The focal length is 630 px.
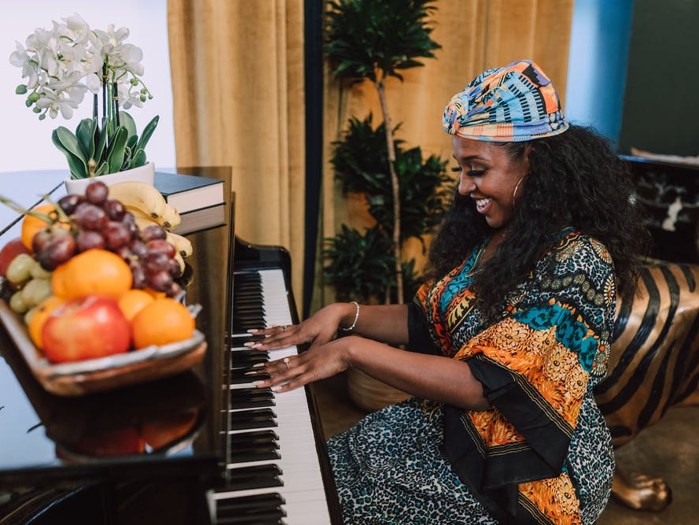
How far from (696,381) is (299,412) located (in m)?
1.66

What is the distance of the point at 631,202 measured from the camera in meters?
1.61

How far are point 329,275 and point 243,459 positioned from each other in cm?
224

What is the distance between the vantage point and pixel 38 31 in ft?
4.01

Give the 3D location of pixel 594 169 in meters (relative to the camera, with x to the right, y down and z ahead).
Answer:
(0.58, -0.22, 1.50)

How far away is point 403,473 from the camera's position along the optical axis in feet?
4.83

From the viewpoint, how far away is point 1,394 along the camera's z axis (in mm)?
828

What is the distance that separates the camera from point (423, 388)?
53.5 inches

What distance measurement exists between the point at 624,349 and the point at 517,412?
0.94 metres

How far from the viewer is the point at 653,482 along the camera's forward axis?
2.58 meters

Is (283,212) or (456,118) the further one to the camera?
(283,212)

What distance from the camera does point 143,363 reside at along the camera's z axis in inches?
29.0

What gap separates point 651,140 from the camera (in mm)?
4496

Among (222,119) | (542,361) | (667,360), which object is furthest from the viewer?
(222,119)

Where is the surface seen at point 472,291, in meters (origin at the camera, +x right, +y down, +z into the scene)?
(0.30, 0.07, 1.55)

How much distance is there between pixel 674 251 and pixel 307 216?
1.92 meters

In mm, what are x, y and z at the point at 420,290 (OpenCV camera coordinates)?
(206, 80, 1837)

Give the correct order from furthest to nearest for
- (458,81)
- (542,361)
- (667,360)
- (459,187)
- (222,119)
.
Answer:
(458,81), (222,119), (667,360), (459,187), (542,361)

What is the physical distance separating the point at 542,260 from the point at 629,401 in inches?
41.4

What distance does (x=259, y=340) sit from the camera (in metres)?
1.58

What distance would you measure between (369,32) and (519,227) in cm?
174

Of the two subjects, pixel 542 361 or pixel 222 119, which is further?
pixel 222 119

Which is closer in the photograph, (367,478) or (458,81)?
(367,478)
